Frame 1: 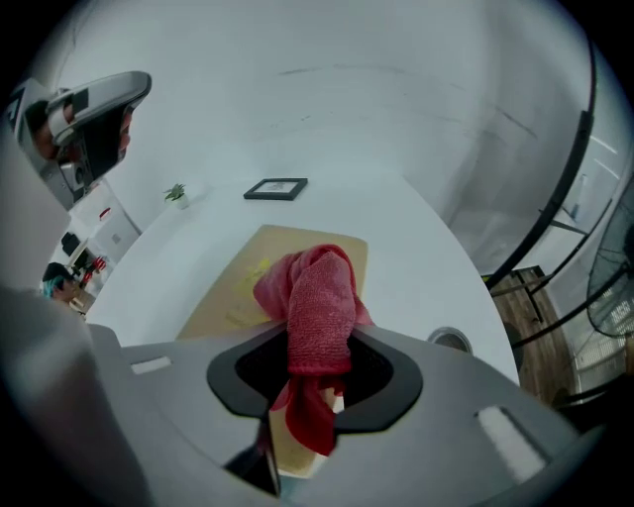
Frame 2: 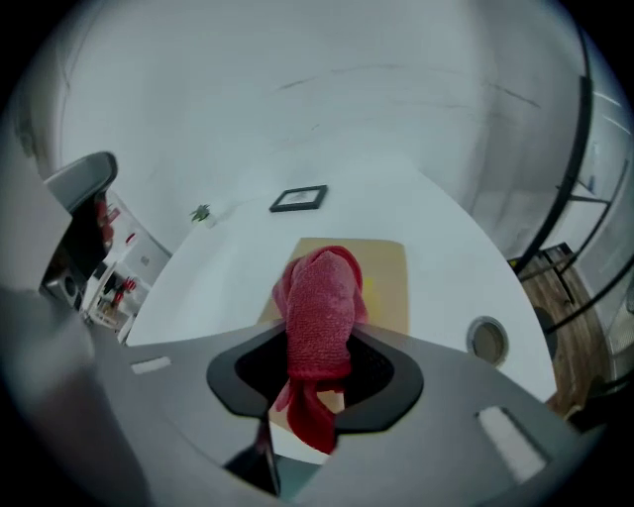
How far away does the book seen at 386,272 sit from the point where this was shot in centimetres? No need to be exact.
16 centimeters.
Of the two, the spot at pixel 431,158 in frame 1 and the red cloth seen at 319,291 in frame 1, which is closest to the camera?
The red cloth seen at 319,291 in frame 1.
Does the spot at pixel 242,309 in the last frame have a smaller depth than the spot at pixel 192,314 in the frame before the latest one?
No.
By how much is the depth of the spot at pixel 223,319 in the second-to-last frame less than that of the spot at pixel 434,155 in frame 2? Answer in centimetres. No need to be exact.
24 centimeters.
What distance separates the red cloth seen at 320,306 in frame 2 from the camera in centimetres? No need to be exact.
8 centimeters.
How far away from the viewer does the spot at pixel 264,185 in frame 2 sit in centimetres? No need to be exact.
49 centimeters.
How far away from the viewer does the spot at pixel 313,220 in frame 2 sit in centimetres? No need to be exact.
34 centimeters.
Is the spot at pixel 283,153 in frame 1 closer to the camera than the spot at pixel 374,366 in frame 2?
No.
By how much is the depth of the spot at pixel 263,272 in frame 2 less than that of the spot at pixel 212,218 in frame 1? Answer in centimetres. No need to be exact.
7 centimeters.
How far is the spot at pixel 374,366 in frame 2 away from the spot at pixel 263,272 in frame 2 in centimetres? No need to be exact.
24 centimeters.
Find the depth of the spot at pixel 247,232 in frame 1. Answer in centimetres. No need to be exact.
28 centimeters.
